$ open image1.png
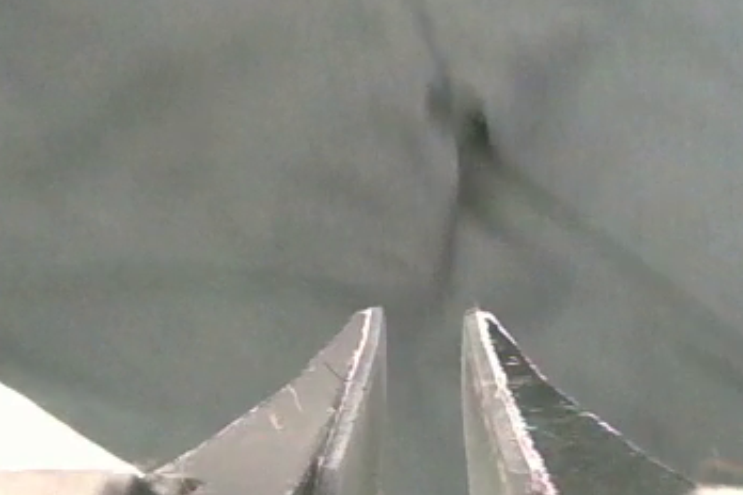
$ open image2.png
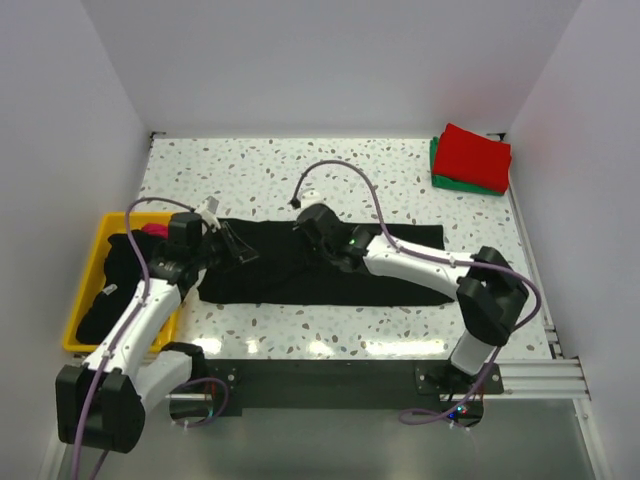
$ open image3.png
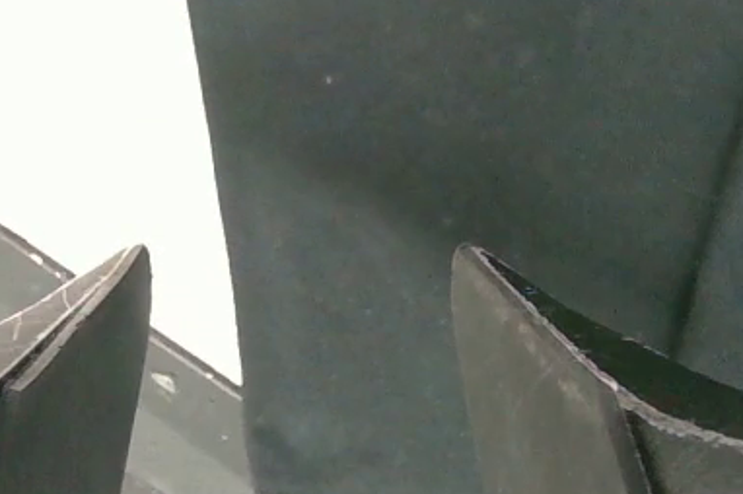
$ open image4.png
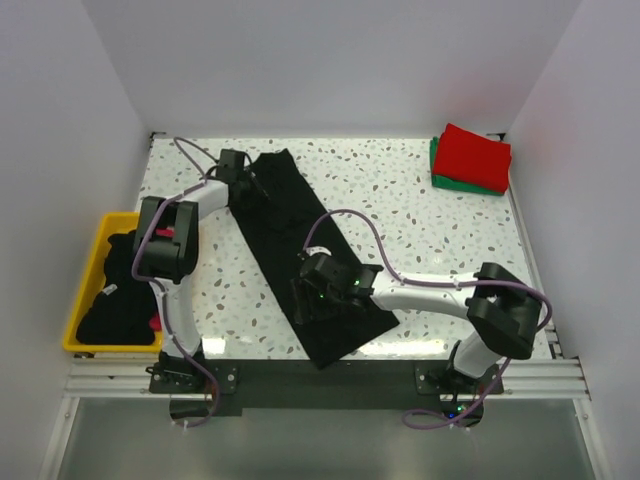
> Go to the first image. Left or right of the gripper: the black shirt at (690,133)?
right
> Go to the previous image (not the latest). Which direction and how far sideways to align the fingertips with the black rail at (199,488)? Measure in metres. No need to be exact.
left: 0.04
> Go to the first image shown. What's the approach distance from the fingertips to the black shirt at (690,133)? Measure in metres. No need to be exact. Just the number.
0.09
